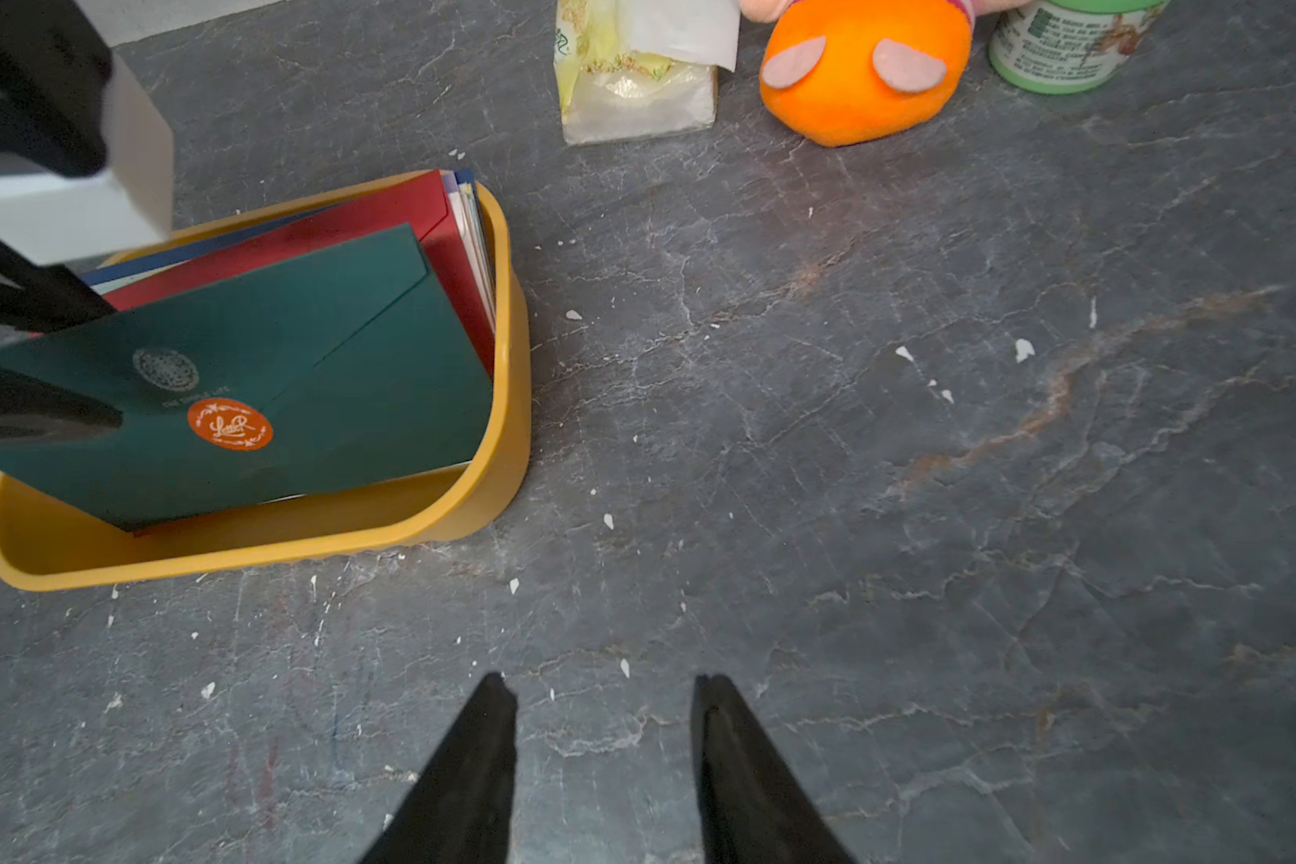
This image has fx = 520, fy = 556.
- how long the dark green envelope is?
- ~200 mm
